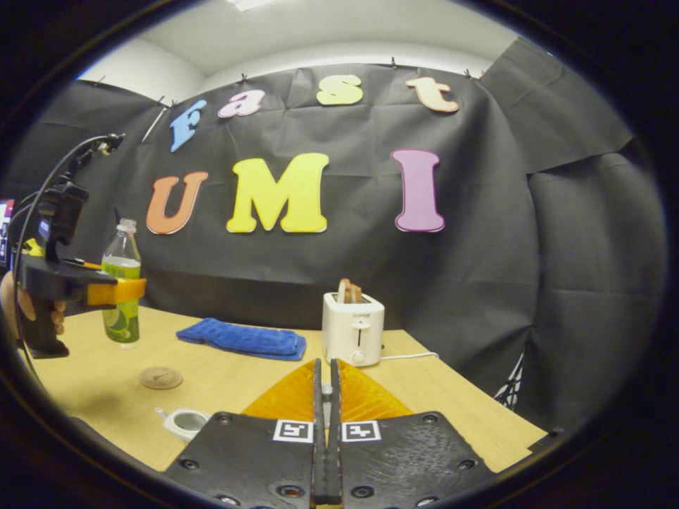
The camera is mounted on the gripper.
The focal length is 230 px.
Query: depth of the white toaster
I need it in cm.
Result: around 44.1 centimetres
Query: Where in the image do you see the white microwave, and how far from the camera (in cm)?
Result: I don't see the white microwave anywhere in the frame.
Query: Pick the farther one: the spot at 162,141 or the wooden table at pixel 242,385.
Result: the spot at 162,141
Query: From this vantage point, how far off is the spot at 303,296? I need it in cm.
Result: around 66.8 centimetres
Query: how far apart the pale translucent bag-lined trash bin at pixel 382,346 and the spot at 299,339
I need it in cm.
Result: I can't spot any pale translucent bag-lined trash bin.
